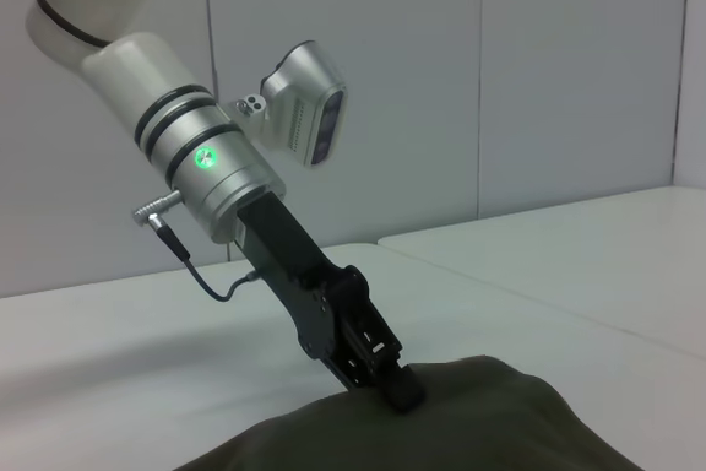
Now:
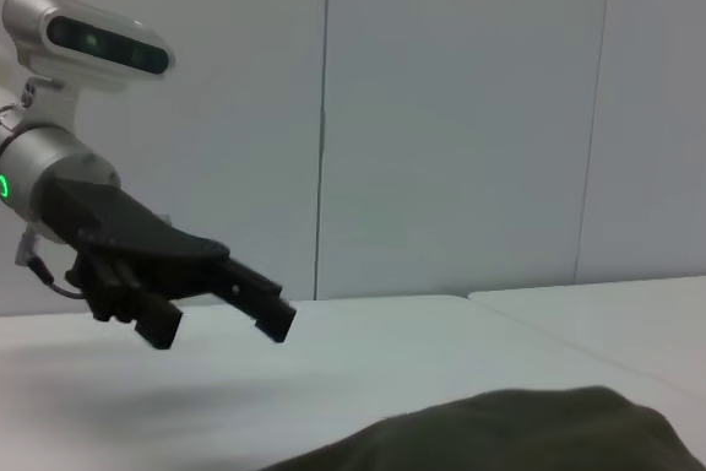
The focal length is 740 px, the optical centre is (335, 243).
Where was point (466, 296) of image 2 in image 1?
[376, 242]
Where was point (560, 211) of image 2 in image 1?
[458, 151]
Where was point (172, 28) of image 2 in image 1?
hidden
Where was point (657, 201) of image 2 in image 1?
[547, 133]
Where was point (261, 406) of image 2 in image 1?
[178, 371]
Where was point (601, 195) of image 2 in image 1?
[494, 132]
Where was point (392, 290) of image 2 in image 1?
hidden
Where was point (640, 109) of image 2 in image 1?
[524, 46]
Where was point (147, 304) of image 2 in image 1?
moved
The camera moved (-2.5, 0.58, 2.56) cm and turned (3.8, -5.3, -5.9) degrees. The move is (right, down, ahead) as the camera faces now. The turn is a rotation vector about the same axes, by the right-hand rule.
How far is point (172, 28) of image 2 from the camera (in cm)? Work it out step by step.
In image 1: hidden, so can't triangulate
Estimated depth ≈ 76.5 cm
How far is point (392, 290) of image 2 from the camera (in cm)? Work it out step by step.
In image 1: hidden, so can't triangulate
Estimated depth ≈ 92.6 cm
